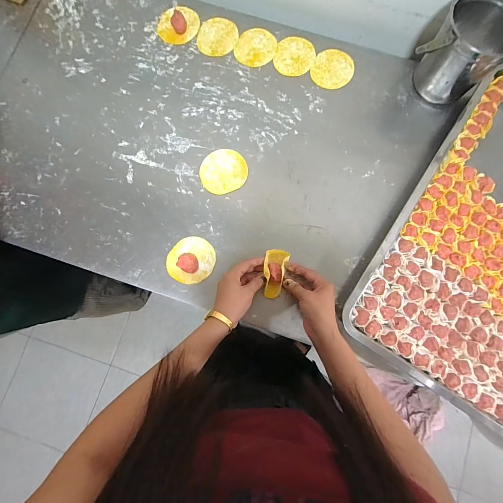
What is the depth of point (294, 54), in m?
0.573
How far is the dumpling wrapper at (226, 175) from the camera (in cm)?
53.9
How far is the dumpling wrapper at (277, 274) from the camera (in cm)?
49.1
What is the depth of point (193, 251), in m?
0.491
